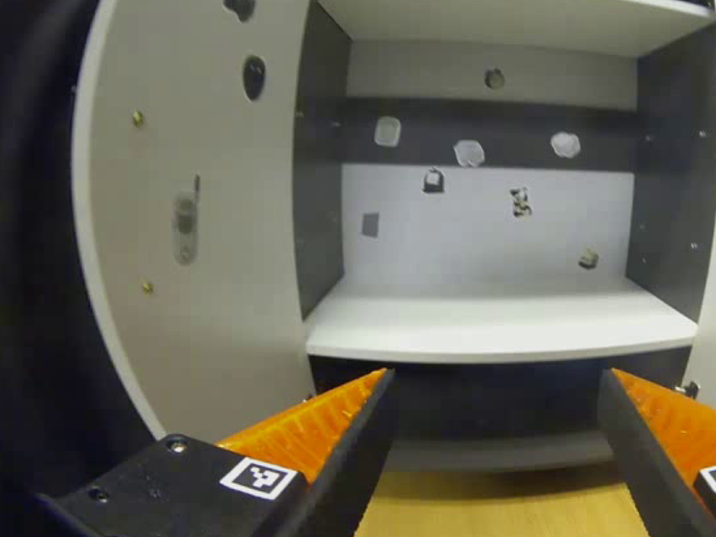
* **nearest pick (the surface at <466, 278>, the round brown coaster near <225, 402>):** not in frame
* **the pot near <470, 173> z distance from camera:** not in this picture
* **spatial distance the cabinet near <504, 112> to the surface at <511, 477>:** 628 mm
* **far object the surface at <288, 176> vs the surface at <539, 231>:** the surface at <539, 231>
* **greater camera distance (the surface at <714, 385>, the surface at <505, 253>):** the surface at <505, 253>
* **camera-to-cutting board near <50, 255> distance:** not in this picture
